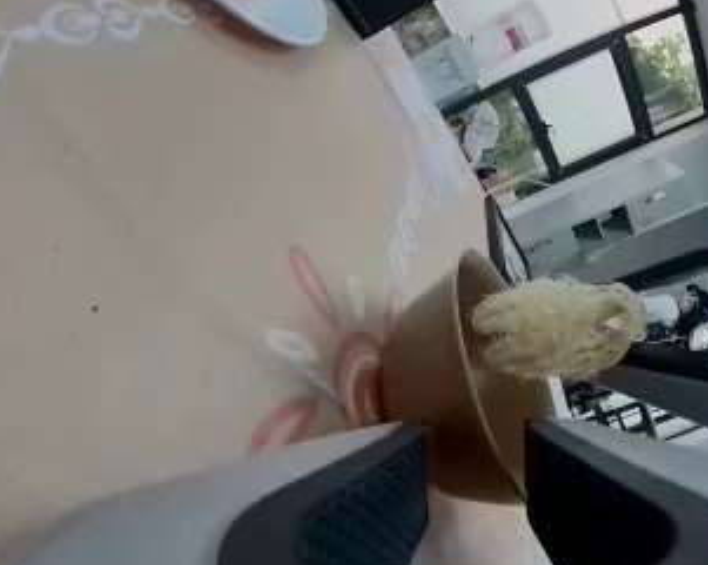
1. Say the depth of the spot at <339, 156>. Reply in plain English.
The spot at <339, 156> is at a depth of 19.4 cm.
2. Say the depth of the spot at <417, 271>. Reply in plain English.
The spot at <417, 271> is at a depth of 22.2 cm.
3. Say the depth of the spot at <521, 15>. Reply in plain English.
The spot at <521, 15> is at a depth of 156.2 cm.
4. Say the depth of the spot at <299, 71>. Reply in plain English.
The spot at <299, 71> is at a depth of 18.7 cm.
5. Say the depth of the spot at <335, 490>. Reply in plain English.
The spot at <335, 490> is at a depth of 7.6 cm.
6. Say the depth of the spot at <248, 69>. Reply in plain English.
The spot at <248, 69> is at a depth of 14.9 cm.
